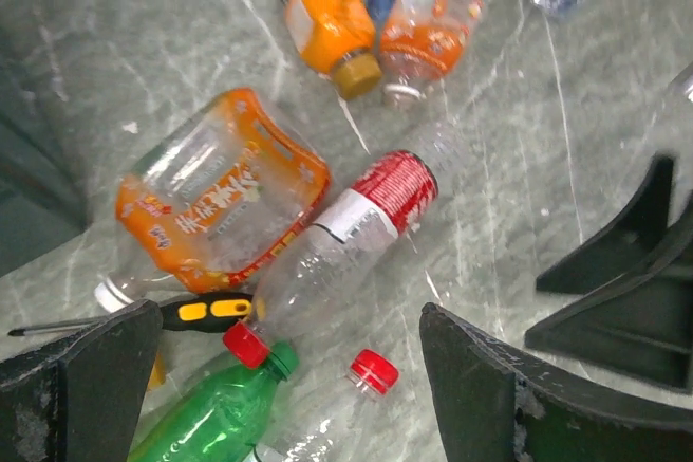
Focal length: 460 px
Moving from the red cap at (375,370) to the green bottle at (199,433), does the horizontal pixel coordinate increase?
no

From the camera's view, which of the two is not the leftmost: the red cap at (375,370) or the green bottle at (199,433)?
the red cap

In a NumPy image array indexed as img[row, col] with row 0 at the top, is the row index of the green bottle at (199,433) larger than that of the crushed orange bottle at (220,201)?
yes

